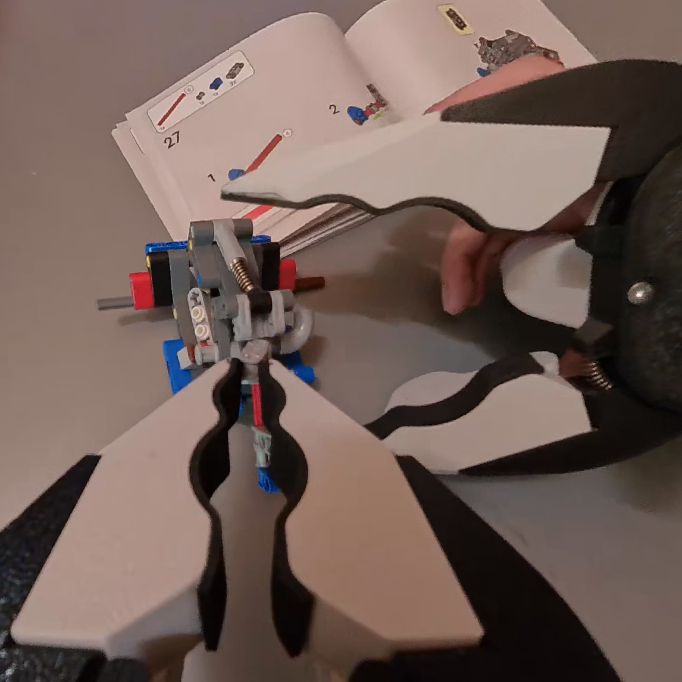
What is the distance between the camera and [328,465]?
0.092 metres

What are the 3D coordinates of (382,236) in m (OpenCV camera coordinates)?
(0.016, -0.047, 0.256)

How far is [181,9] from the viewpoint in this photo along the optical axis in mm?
289

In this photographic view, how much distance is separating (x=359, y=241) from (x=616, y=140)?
4.85 inches

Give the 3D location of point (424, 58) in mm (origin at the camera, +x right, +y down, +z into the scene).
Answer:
(37, -141, 290)

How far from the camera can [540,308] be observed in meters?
0.184

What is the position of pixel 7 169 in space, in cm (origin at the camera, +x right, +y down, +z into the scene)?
(-16.4, -8.1, 22.2)

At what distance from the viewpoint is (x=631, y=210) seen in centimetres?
14.7

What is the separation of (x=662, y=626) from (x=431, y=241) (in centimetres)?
19.3

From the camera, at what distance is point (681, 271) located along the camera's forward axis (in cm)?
14.7

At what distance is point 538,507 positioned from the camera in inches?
8.47

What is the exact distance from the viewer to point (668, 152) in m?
0.145

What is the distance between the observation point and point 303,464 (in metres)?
0.092

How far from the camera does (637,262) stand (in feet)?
0.484
